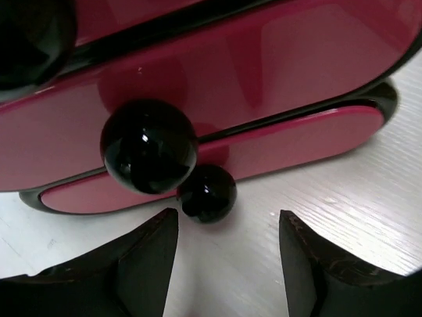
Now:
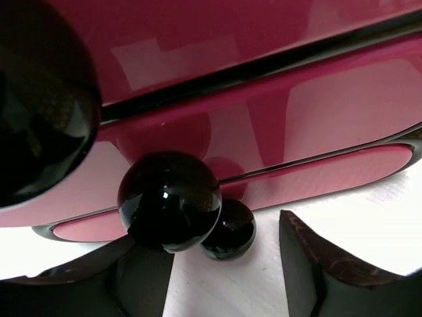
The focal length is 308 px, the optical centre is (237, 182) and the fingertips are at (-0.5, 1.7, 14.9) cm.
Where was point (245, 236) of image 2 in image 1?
[226, 200]
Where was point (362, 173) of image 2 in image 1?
[338, 137]
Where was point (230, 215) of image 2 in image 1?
[213, 180]
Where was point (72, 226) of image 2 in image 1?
[60, 193]
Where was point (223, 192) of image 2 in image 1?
[203, 153]
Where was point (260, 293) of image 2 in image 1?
[243, 256]
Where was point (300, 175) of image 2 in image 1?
[279, 138]
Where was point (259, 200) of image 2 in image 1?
[242, 168]
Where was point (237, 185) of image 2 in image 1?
[219, 148]
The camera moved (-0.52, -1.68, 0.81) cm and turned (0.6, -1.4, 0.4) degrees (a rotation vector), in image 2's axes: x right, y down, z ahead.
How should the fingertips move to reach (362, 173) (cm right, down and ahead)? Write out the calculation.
In image 1: (338, 137)
Lens distortion: small
Without the rotation = (338, 137) rotated by (-0.6, 1.4, -0.4) degrees = (346, 139)
Disparity in y = 139 - 173 = -34 px
Pixels from centre = 139 - 182 = -43 px
Depth = (focal length * move down - pixels from centre * move ahead) / disparity = (308 * (-1.68) - (-43) * 0.81) / (-34) = (-517.44 - (-34.83)) / (-34) = -482.61 / (-34) = 14.2 cm
Right of the camera = (x - centre x) * depth / focal length = (362 - 237) * 14.2 / 308 = 5.8 cm
Down from the camera = (y - centre y) * depth / focal length = (173 - 182) * 14.2 / 308 = -0.4 cm
From the fingertips = (right, down, depth) - fingertips = (5.8, -0.4, 14.2) - (-0.5, 1.7, 14.9) = (6.3, -2.1, -0.7) cm
Between the fingers? no
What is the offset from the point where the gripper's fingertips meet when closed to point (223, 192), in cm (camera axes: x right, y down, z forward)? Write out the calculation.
In image 1: (203, 153)
Lens distortion: small
Without the rotation = (203, 153) rotated by (-0.6, 1.4, -0.4) degrees = (210, 157)
Disparity in y = 157 - 192 = -35 px
Pixels from centre = 157 - 182 = -25 px
Depth = (focal length * move down - pixels from centre * move ahead) / disparity = (308 * (-1.68) - (-25) * 0.81) / (-35) = (-517.44 - (-20.25)) / (-35) = -497.19 / (-35) = 14.2 cm
Right of the camera = (x - centre x) * depth / focal length = (223 - 237) * 14.2 / 308 = -0.6 cm
Down from the camera = (y - centre y) * depth / focal length = (192 - 182) * 14.2 / 308 = 0.5 cm
From the fingertips = (right, down, depth) - fingertips = (-0.6, 0.5, 14.2) - (-0.5, 1.7, 14.9) = (-0.1, -1.2, -0.7) cm
Between the fingers? maybe
